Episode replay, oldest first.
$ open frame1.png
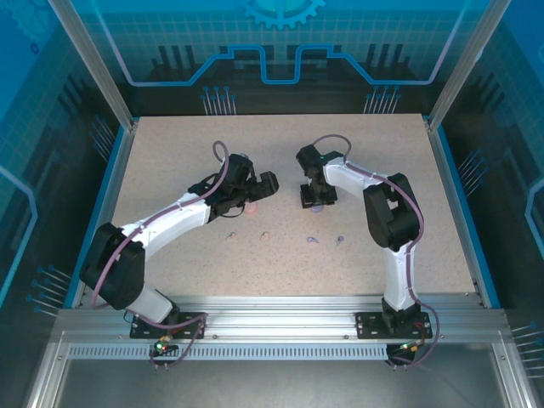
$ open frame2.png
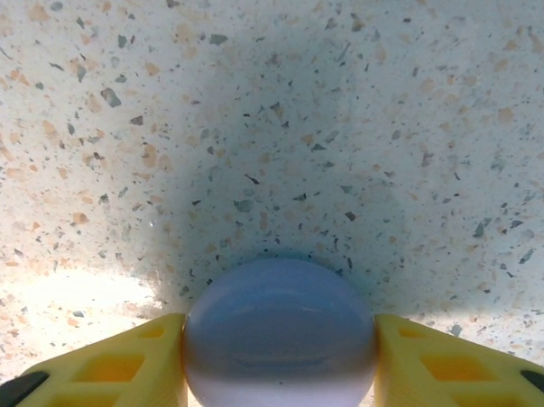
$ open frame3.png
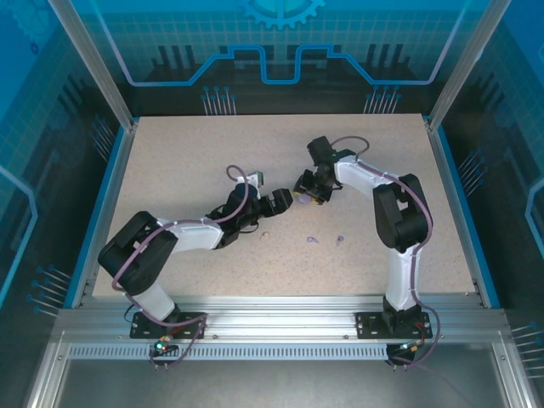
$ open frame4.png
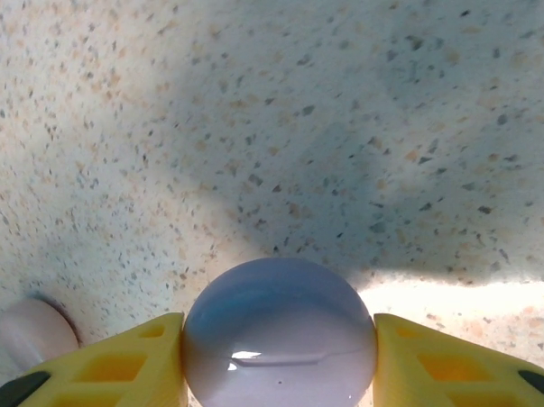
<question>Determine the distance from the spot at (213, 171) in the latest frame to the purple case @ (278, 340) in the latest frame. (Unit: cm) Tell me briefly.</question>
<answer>That's roughly 6.1 centimeters.</answer>
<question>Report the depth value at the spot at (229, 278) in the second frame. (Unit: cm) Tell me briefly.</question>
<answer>Somewhere near 8.4 centimeters.</answer>
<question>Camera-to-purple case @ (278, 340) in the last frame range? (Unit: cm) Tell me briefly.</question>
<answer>Approximately 7.7 centimeters.</answer>
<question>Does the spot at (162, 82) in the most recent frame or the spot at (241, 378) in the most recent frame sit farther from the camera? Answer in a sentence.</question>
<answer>My answer is the spot at (162, 82) in the most recent frame.</answer>
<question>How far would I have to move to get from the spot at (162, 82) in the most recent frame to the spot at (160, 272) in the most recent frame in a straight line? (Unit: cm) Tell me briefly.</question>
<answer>Close to 7.9 centimeters.</answer>
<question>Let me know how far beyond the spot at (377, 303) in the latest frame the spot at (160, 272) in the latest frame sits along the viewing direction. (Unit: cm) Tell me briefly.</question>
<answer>It's 3.7 centimeters farther away.</answer>
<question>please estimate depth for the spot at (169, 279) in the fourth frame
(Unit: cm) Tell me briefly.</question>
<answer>Around 15.0 centimeters.</answer>
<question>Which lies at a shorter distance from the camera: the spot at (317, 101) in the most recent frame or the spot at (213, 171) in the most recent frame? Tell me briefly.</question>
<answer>Closer: the spot at (317, 101) in the most recent frame</answer>
